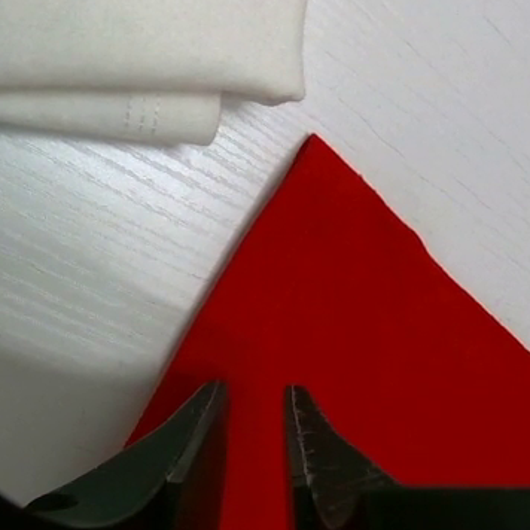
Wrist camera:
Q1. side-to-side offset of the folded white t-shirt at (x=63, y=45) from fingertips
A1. About 3.6 centimetres left, I think.

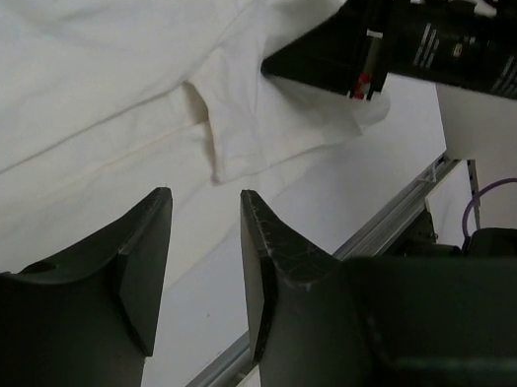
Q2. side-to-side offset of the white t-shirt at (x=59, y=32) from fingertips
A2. About 9.1 centimetres left, I think.

